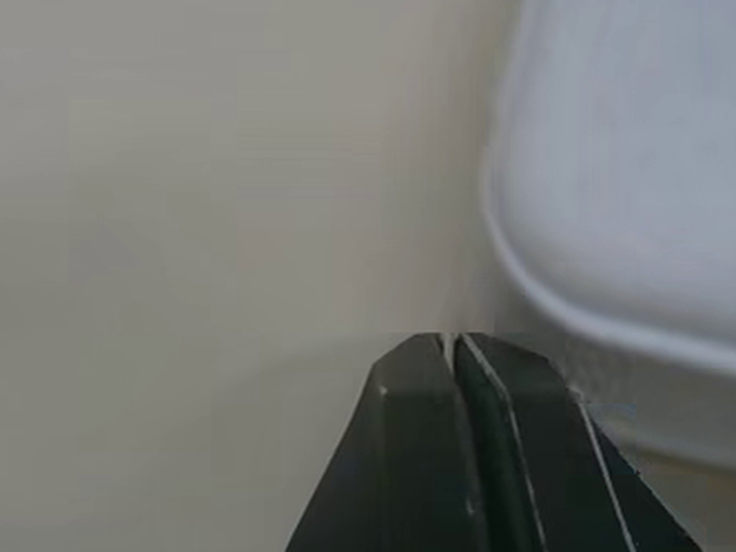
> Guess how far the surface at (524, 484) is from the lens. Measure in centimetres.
Its depth is about 6.5 cm.
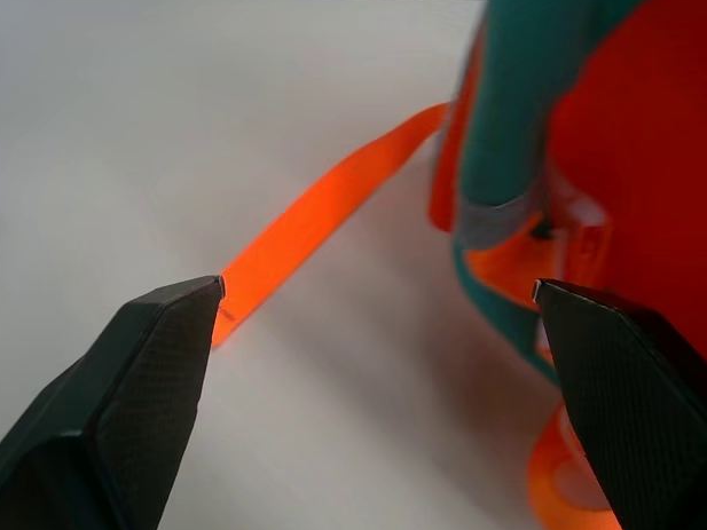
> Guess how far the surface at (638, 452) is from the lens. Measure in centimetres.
Its depth is about 6.5 cm.
